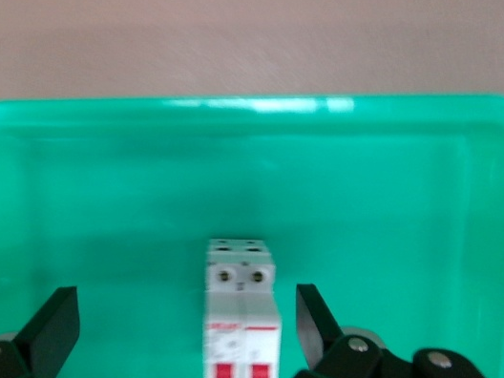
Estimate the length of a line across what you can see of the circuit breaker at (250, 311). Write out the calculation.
Physical size ≈ 3.6 cm
Edges: (205, 311), (277, 311)
Size in pixels = 277 - 205 = 72 px
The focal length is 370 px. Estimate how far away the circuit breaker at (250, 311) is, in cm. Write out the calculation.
Depth = focal length · physical size / size in pixels = 370 · 3.6 / 72 = 18.5 cm
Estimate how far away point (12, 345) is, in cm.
10.7
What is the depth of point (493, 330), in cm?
22.6
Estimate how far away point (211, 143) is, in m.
0.230
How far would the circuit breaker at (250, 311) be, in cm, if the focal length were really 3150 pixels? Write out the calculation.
Depth = focal length · physical size / size in pixels = 3150 · 3.6 / 72 = 157.5 cm
